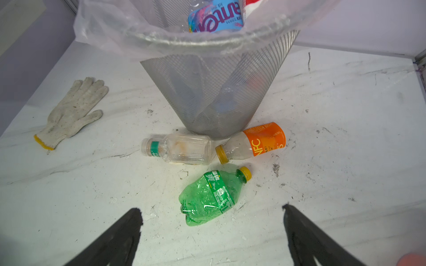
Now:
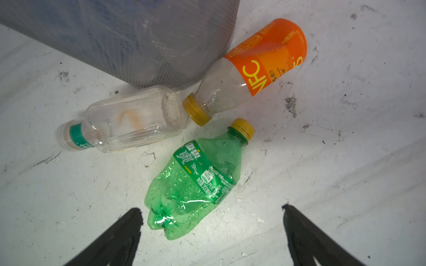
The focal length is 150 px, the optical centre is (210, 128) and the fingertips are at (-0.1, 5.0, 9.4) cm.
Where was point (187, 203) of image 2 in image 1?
[204, 204]
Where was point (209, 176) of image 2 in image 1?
[221, 192]
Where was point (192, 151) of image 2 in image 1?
[214, 175]
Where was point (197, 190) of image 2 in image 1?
[212, 199]
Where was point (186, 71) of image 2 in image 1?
[221, 132]
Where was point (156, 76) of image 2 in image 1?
[207, 131]
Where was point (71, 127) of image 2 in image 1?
[152, 142]
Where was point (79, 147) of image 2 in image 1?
[151, 154]
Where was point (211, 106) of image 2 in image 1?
[230, 154]
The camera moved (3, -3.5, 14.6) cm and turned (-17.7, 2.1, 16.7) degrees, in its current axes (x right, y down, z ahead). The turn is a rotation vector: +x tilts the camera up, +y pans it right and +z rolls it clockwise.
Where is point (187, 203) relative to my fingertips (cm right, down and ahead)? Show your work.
In image 1: (204, 204)
Lens distortion: small
With the camera's turn undone = (204, 204) rotated by (17.7, -2.1, -16.7) degrees = (213, 152)
Parallax in y = 152 - 203 = -51 px
Pixels from centre = 152 - 128 = 24 px
Depth = (focal length * move down - pixels from centre * move ahead) / parallax = (150 * (-3.5) - 24 * 14.6) / (-51) = (-525 - 350.4) / (-51) = -875.4 / (-51) = 17.2 cm
Right of the camera: about -2.7 cm
Down from the camera: about 8.0 cm
From the fingertips = (right, down, depth) - fingertips = (-2.7, 8.0, 17.2) - (-0.1, 5.0, 9.4) = (-2.6, 3.0, 7.8) cm
Would closing now pinch that exact spot? no
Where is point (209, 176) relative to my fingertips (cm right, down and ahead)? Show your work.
In image 1: (221, 192)
Lens distortion: small, but non-square pixels can throw off triangulation
Estimated depth: about 16.2 cm
Right of the camera: about -0.1 cm
Down from the camera: about 4.9 cm
From the fingertips = (right, down, depth) - fingertips = (-0.1, 4.9, 16.2) - (-0.1, 5.0, 9.4) = (0.0, -0.1, 6.8) cm
Would closing now pinch that exact spot? no
